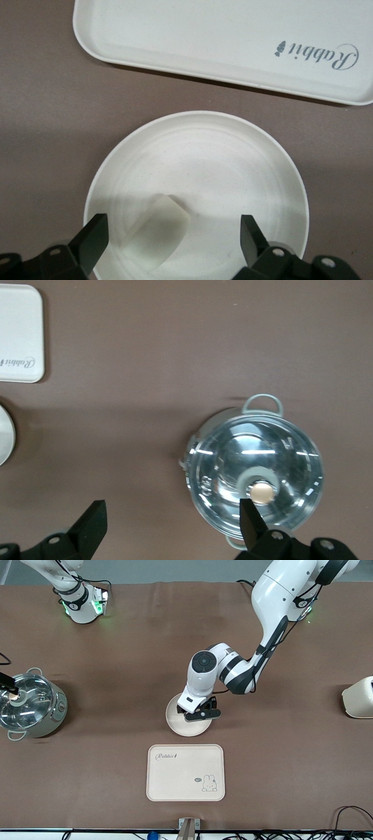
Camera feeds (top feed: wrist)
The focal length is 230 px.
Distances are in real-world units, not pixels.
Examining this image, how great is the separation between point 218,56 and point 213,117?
0.198 feet

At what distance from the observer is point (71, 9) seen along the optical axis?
20.2 cm

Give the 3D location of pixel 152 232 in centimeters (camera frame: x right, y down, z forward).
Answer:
(-3.0, 7.6, 19.1)

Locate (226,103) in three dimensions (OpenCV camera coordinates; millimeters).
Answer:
(36, -37, 216)

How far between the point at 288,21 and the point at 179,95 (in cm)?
12.7

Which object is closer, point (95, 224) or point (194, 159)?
point (95, 224)

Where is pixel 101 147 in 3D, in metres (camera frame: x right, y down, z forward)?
(-0.080, 0.004, 0.209)

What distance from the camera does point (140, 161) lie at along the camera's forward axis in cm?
20.6

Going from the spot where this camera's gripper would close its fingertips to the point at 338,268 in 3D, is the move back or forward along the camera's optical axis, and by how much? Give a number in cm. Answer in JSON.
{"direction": "back", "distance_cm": 7.2}

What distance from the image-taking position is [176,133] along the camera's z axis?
207 mm

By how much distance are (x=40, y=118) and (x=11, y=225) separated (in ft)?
0.333

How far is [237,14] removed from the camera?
8.30 inches

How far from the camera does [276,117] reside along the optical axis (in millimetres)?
220

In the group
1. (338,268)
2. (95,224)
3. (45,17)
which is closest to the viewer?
(338,268)

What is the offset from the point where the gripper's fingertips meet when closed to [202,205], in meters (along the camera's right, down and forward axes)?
(0.024, -0.002, 0.052)

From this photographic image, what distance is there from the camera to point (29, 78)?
7.92 inches

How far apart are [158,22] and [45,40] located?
0.103 m

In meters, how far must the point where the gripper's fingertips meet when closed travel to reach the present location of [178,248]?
0.065

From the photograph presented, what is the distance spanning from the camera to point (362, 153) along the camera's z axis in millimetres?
227

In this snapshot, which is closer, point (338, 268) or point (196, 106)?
point (338, 268)

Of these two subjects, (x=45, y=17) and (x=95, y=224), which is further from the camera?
(x=45, y=17)

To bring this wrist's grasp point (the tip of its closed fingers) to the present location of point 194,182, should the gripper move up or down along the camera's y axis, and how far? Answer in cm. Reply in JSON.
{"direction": "up", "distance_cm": 2.4}

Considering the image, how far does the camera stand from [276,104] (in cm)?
21.9

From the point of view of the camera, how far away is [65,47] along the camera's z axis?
0.664 ft

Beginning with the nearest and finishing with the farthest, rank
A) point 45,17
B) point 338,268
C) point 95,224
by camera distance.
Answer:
point 338,268 < point 95,224 < point 45,17

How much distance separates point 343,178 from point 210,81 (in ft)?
0.544

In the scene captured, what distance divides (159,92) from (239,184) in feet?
0.380
